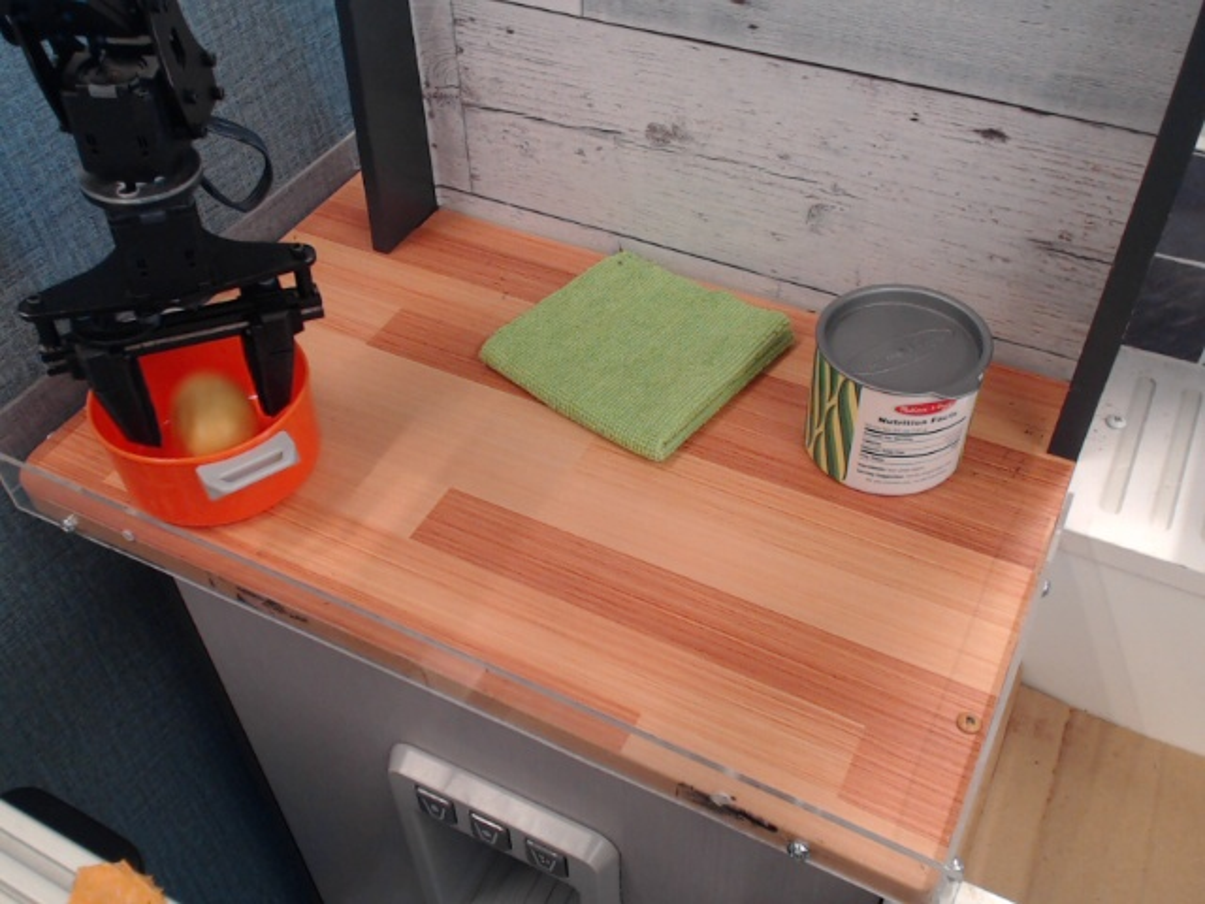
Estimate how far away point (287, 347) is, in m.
0.437
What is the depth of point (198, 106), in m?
0.374
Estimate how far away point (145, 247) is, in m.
0.390
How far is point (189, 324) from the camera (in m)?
0.425
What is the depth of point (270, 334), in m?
0.430
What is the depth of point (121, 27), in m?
0.323
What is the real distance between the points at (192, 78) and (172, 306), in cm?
8.1
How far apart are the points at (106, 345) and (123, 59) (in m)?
0.103
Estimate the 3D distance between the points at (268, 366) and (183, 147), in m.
0.090
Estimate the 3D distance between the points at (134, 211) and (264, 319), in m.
0.066
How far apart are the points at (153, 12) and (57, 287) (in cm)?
12.0
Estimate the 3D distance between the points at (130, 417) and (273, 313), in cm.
6.8
